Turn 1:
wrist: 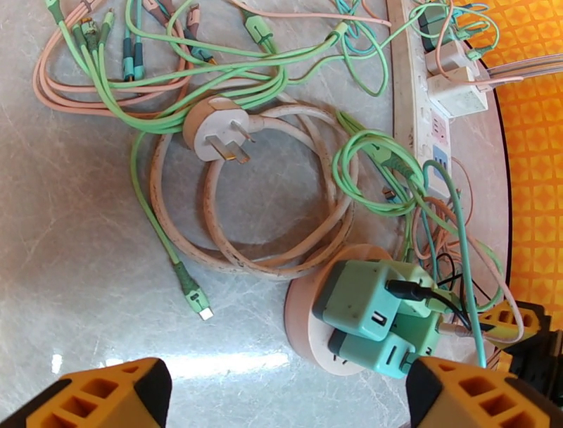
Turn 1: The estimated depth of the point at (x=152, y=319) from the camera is 155 millimeters.
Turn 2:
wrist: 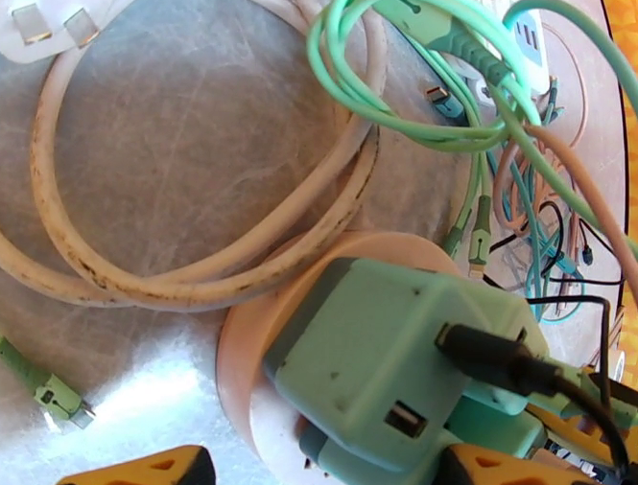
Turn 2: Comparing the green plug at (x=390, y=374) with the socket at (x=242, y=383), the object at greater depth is the socket.
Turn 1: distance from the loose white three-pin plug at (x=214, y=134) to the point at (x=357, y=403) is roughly 268 millimeters
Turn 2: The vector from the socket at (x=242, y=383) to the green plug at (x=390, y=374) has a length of 50 millimeters.
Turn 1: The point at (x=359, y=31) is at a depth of 256 millimeters.
